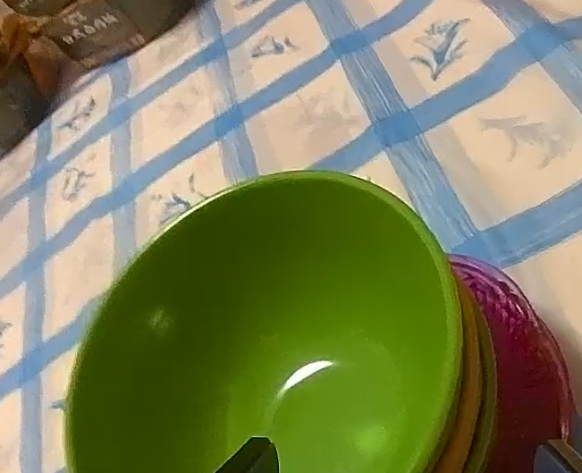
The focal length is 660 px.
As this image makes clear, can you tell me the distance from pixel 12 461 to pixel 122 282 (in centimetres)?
28.6

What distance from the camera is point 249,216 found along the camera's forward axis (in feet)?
0.855

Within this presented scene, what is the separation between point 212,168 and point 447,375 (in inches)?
14.14

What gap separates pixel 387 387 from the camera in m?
0.247

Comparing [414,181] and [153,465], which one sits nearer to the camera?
[153,465]

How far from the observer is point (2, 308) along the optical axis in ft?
1.880

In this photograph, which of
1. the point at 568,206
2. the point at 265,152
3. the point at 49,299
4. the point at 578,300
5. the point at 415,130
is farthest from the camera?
the point at 49,299

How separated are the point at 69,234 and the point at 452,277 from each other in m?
0.451

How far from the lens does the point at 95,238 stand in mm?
543

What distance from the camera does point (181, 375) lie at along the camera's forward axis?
270mm

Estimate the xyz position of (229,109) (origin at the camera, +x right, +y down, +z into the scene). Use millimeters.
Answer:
(-52, -103, 540)

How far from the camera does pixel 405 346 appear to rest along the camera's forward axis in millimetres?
244

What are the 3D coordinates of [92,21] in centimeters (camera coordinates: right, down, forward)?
(-21.8, -22.9, 67.2)

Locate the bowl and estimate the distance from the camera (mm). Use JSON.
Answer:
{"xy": [274, 328], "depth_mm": 278}

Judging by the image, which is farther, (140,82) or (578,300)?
(140,82)

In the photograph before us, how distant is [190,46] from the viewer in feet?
2.108

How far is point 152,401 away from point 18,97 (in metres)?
0.578

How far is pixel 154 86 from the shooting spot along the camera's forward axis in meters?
0.634
